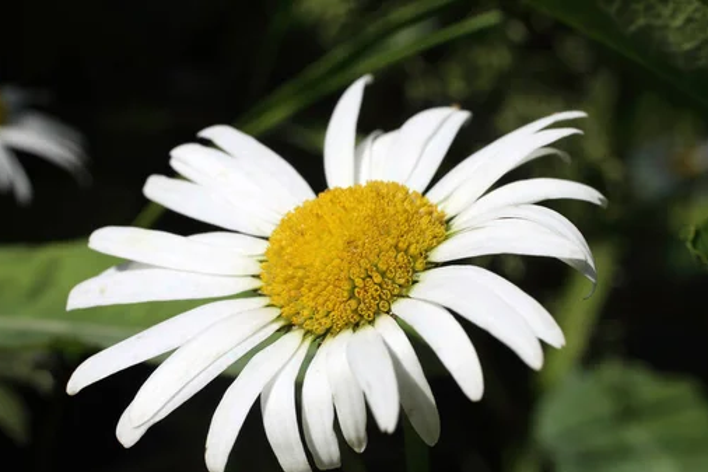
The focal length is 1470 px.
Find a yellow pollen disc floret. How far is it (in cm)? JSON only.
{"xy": [349, 254], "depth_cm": 12.4}
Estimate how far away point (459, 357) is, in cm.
10.8
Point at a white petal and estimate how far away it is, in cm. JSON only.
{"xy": [157, 341], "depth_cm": 12.1}
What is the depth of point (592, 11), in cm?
13.5
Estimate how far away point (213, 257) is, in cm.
13.2
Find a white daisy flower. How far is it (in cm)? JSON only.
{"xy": [333, 278], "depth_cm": 12.3}
